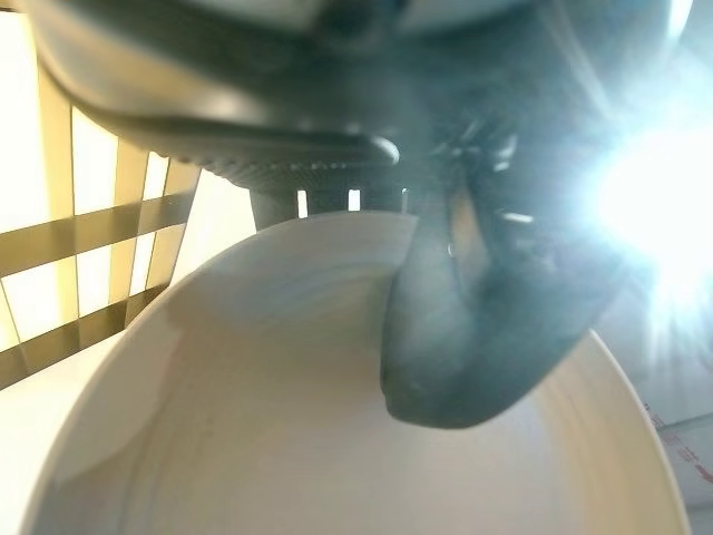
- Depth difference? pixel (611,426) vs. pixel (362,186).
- About 41 mm
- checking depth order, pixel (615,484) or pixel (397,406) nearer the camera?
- Pixel (397,406)
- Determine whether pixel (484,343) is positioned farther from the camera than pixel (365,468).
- No
